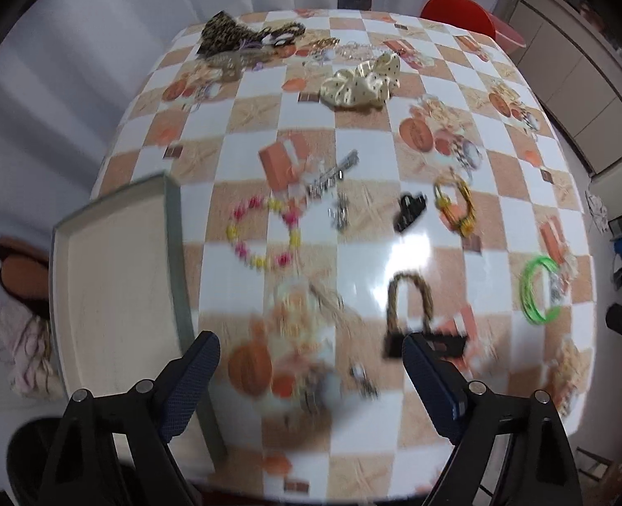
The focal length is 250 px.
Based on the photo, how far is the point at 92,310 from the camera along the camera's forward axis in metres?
0.21

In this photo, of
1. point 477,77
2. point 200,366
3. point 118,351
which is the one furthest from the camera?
point 477,77

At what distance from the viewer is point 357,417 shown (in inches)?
7.52

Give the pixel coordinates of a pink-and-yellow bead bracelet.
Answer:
(262,235)

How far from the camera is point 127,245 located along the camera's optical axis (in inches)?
9.14

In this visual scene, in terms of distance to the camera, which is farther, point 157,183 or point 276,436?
point 157,183

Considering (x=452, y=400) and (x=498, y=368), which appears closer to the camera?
(x=452, y=400)

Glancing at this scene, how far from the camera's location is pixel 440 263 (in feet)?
0.72

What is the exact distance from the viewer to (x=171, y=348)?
20.7 cm

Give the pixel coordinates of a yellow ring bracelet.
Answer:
[456, 206]

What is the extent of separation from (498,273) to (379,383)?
16.7 centimetres

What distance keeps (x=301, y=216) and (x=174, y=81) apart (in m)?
0.33

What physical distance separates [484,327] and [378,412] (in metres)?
0.13

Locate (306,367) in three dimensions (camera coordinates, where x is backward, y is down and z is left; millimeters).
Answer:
(-205, 99, 3)

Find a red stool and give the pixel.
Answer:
(467, 12)

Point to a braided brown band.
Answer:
(409, 305)

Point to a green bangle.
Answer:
(540, 290)

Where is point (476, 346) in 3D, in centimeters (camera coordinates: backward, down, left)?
(-20.0, 8.9, -16.3)

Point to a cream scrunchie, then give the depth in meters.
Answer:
(362, 85), 0.233 meters

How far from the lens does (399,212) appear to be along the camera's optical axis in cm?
23.4

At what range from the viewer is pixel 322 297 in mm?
219

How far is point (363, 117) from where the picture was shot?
26.3 centimetres

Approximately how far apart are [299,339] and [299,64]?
355 mm
